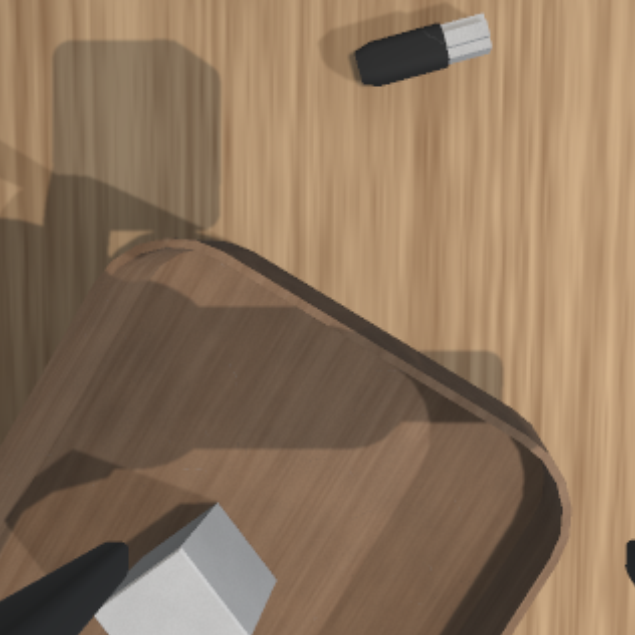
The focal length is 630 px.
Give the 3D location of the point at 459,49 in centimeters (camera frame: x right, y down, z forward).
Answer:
(4.8, -9.0, 20.3)

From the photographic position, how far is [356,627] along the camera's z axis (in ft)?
0.78

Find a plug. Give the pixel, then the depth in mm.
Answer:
[422,51], 203 mm

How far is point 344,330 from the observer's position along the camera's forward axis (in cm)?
19.5

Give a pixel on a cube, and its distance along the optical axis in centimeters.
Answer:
[187,601], 20.8 centimeters

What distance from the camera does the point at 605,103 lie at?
0.20 metres

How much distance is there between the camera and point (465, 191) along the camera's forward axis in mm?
217

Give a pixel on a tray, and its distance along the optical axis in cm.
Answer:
(320,497), 23.4 cm

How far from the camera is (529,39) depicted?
207 mm

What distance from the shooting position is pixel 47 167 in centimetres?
24.2

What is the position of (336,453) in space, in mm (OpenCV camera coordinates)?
(8, 49, 232)

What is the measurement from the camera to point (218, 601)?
20.6cm

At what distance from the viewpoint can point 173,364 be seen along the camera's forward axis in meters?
0.24
